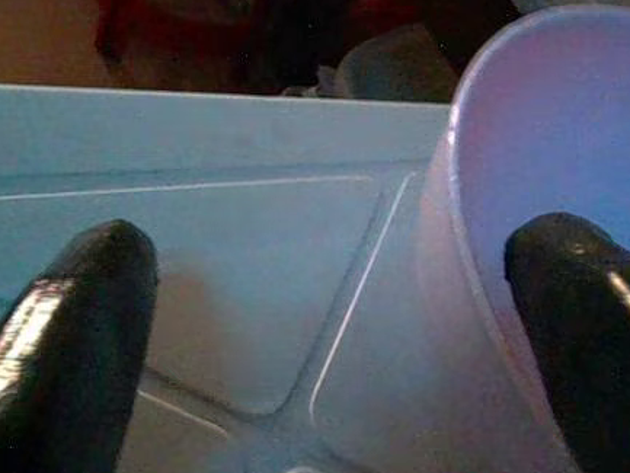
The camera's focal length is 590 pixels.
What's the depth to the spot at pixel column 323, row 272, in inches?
5.4
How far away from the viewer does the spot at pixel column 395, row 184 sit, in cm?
16.1
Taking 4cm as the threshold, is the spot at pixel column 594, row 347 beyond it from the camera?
yes
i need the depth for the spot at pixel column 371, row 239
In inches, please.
5.8
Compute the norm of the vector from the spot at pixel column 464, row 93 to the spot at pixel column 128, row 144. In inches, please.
2.8
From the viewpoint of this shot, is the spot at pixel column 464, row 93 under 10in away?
yes
